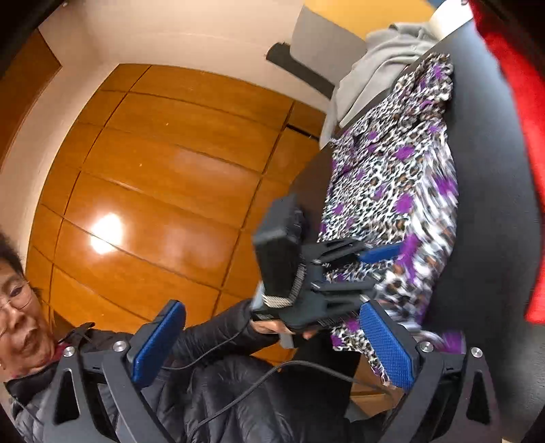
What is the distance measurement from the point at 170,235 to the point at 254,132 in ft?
2.79

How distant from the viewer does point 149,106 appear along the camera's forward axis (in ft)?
3.79

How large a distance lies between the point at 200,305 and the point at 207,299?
57mm

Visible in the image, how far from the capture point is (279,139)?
1.33 metres

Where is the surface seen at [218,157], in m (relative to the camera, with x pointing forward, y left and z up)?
(1.222, 0.322, 0.484)

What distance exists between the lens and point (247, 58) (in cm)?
112.2

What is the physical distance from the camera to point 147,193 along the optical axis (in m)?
1.09

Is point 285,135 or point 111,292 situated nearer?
point 111,292

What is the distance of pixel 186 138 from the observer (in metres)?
1.19

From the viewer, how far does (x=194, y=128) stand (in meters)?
1.21

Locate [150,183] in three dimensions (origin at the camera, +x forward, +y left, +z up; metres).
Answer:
(1.104, 0.728, 0.316)

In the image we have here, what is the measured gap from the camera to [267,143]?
4.298ft

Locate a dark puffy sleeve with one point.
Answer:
[211,344]

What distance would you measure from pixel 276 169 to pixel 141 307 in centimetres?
118.0

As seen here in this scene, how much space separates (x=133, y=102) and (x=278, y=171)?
128.3cm

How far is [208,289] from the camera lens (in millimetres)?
1108
